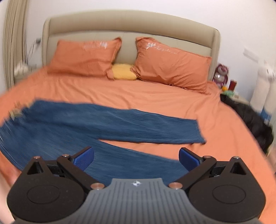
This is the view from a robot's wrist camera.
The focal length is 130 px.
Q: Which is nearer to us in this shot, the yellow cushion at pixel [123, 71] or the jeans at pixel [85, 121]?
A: the jeans
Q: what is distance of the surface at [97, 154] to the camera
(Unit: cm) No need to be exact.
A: 40cm
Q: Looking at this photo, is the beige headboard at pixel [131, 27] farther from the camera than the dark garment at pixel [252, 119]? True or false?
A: true
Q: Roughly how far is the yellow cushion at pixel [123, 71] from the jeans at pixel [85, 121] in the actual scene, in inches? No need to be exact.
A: 24in
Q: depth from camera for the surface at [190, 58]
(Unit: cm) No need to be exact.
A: 97cm
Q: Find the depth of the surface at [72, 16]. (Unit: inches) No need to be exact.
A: 39in
